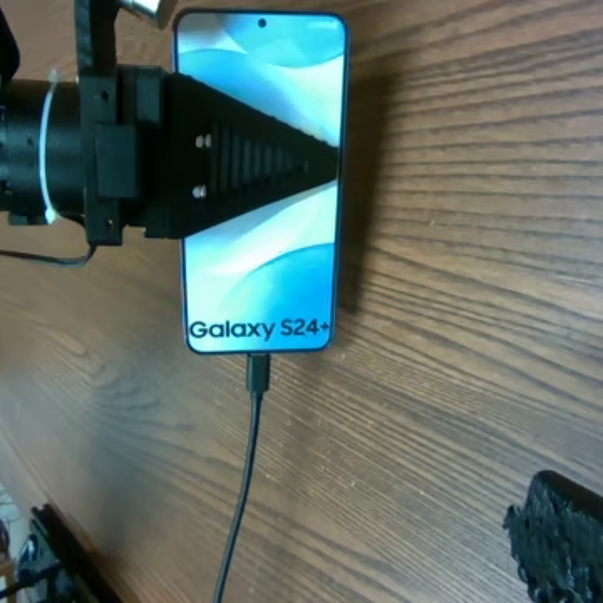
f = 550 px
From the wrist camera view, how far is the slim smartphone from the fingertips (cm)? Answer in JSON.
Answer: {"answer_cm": 18.8}
